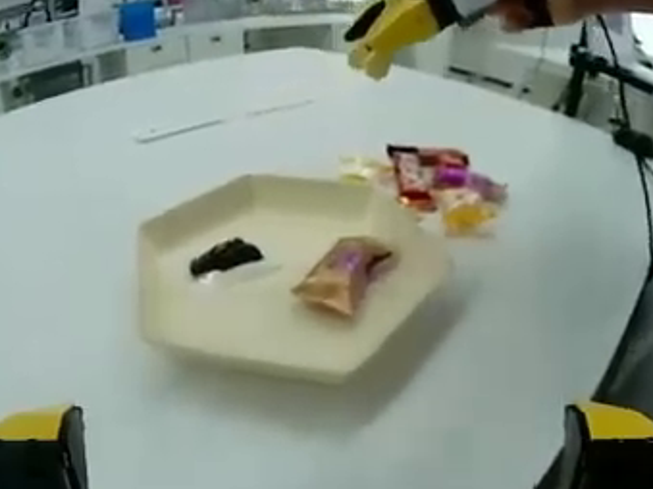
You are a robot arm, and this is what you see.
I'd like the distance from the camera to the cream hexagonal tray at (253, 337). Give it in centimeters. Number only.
23.4
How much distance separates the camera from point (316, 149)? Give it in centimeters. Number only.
49.7
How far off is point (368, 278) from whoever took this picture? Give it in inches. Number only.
10.9
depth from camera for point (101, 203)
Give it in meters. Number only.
0.379
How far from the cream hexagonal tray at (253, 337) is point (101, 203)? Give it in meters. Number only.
0.260
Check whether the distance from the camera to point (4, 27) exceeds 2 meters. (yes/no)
yes
